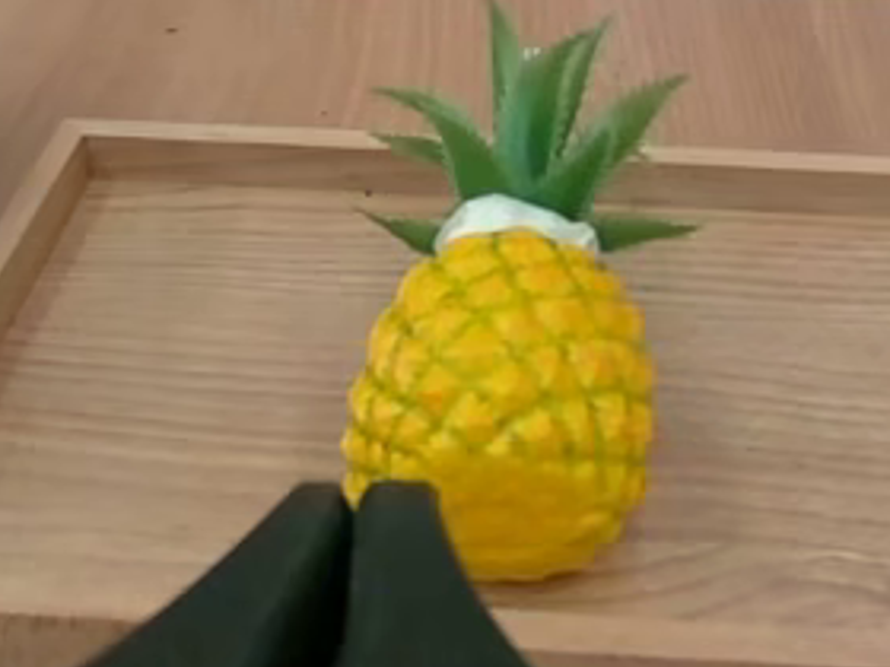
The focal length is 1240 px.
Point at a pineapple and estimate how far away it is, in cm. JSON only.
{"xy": [503, 392], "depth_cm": 21.4}
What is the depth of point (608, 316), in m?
0.234
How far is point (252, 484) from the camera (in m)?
0.266
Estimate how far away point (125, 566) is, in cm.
24.9
